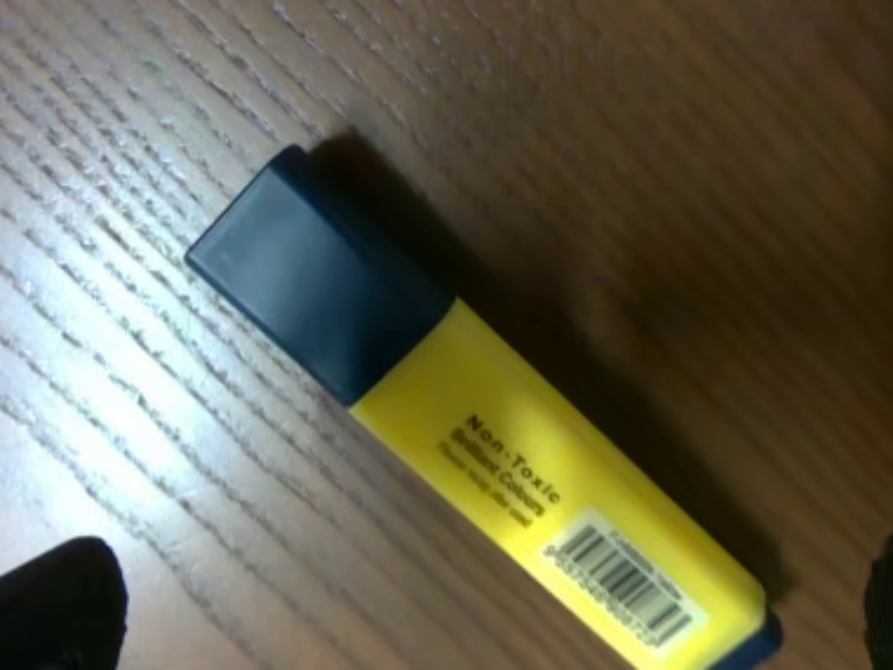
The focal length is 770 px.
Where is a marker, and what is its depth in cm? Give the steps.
Position in the image: (384, 335)
Edge pixels: (441, 492), (546, 380)
Apparent size = √((546 - 441)² + (492 - 380)²) = 154 px
Real size ≈ 2.4 cm
Depth = focal length · real size / apparent size = 770 · 2.4 / 154 = 12.0 cm
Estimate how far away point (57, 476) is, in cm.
13.7
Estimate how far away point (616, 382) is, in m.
0.132
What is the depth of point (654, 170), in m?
0.123
